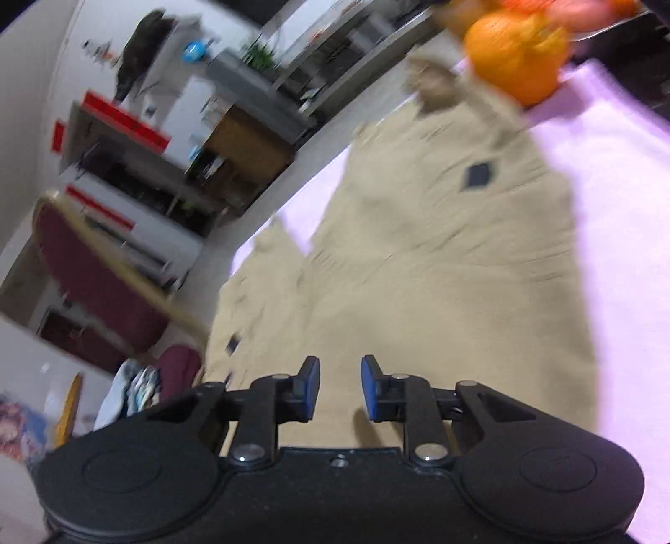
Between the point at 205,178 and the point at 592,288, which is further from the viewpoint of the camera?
the point at 205,178

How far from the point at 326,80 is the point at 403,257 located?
7.140ft

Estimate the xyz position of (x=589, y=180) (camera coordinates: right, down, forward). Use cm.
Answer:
(17.0, -7.5, 15.1)

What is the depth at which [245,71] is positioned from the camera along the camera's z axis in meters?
1.735

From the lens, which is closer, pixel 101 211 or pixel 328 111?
pixel 328 111

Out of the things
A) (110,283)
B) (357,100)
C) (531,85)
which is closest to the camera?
(531,85)

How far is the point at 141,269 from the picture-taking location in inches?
139.86

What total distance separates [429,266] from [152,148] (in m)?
3.048

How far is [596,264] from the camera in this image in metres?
0.134

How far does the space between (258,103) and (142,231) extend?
2.281 meters

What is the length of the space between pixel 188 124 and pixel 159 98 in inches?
14.84

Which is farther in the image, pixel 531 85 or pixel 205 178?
pixel 205 178

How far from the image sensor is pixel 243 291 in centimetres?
45.7

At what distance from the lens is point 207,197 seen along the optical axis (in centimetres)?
238.3

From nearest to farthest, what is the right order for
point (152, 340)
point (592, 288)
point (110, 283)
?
point (592, 288), point (110, 283), point (152, 340)

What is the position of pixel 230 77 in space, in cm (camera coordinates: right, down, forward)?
(-77.0, -149.8, 170.7)

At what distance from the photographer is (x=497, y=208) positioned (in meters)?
0.168

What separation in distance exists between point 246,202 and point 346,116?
1124 mm

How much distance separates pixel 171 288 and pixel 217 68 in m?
2.951

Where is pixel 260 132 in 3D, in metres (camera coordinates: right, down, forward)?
(-0.590, -1.176, 2.041)

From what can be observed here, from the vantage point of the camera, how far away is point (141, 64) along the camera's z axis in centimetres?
149.4

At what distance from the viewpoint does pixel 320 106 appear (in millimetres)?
2032

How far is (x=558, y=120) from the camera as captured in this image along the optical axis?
18.0 cm
